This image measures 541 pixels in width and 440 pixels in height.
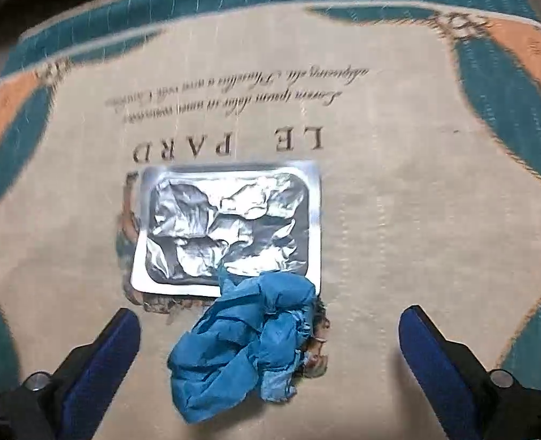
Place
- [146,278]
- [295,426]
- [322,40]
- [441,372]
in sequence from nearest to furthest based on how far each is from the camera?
1. [441,372]
2. [295,426]
3. [146,278]
4. [322,40]

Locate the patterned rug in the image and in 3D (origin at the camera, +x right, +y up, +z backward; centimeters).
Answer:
(408,221), at (6.9, -0.1, -15.3)

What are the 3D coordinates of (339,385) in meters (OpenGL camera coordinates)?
(0.033, -0.079, -0.141)

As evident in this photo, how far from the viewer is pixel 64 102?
205mm

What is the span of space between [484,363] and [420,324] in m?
0.081

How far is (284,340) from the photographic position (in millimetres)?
129

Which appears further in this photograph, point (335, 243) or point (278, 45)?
point (278, 45)

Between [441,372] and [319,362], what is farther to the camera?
[319,362]

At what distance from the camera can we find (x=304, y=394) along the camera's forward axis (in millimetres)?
142

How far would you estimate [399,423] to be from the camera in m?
0.131

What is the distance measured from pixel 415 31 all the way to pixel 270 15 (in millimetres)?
98

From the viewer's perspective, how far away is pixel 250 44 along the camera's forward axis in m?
0.189

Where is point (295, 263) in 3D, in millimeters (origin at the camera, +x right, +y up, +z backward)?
(12, -20, -154)

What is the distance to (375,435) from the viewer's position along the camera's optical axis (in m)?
0.131

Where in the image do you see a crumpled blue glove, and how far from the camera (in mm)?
[248,338], 127 mm

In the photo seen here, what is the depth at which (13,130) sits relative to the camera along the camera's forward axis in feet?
0.687

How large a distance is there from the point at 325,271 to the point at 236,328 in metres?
0.053

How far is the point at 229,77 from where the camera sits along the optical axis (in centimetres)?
18.6

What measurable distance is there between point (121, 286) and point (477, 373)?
171 mm

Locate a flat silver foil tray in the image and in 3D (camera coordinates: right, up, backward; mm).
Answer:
[226,225], at (-21, -3, -159)
